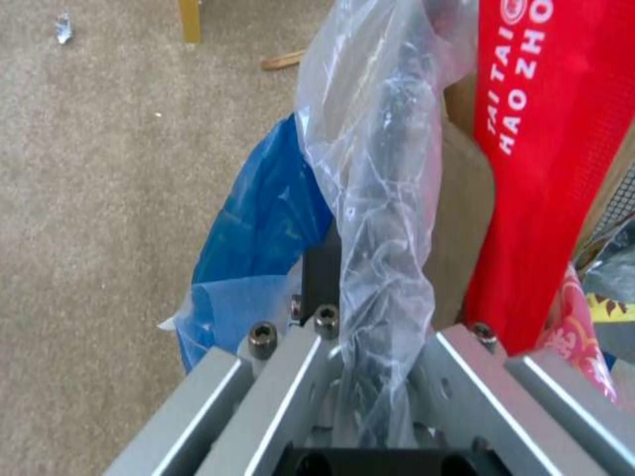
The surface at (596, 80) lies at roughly 70mm from the camera.
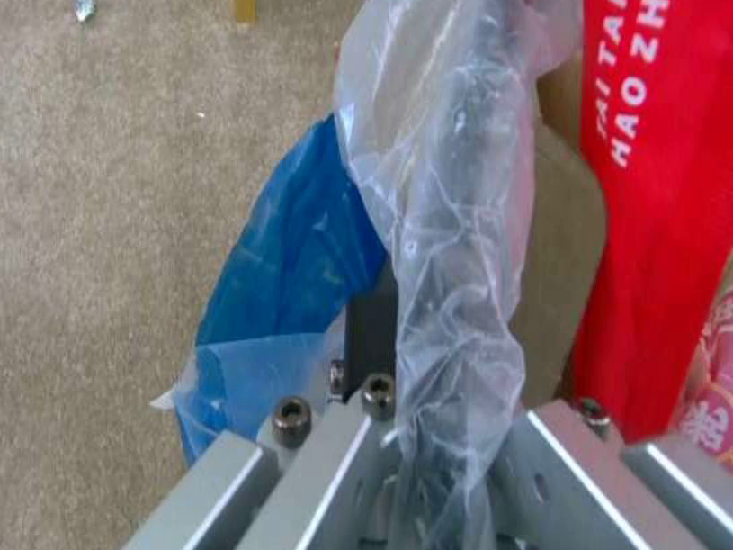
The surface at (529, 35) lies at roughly 103mm from the camera.
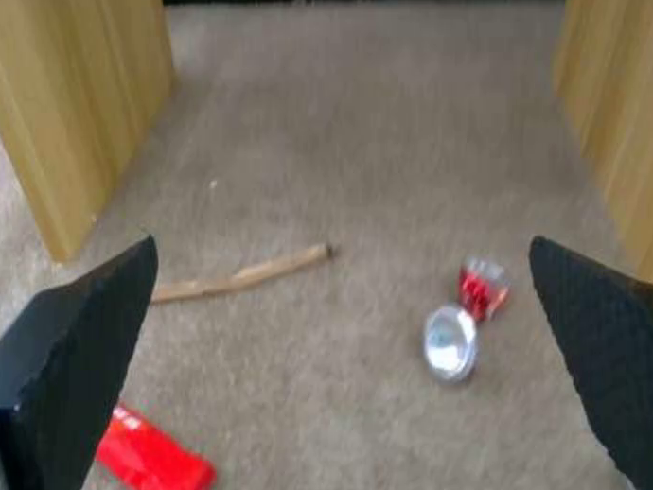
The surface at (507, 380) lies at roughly 445mm from the camera.
